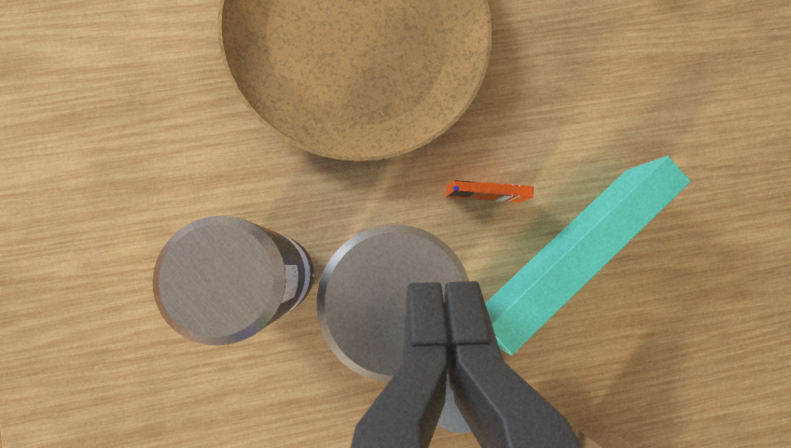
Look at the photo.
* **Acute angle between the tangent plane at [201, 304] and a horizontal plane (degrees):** 0
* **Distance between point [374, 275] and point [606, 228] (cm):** 16.3
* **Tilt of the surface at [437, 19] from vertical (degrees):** 90
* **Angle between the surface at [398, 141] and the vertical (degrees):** 65
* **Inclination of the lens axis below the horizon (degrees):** 83
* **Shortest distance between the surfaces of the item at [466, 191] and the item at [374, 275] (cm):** 4.3
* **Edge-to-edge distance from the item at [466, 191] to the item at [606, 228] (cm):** 3.6
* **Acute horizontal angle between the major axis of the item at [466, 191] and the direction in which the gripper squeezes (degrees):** 5
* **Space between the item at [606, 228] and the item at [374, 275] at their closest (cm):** 2.7
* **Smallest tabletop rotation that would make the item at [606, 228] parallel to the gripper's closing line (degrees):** 40
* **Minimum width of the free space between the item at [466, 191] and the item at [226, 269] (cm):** 10.5
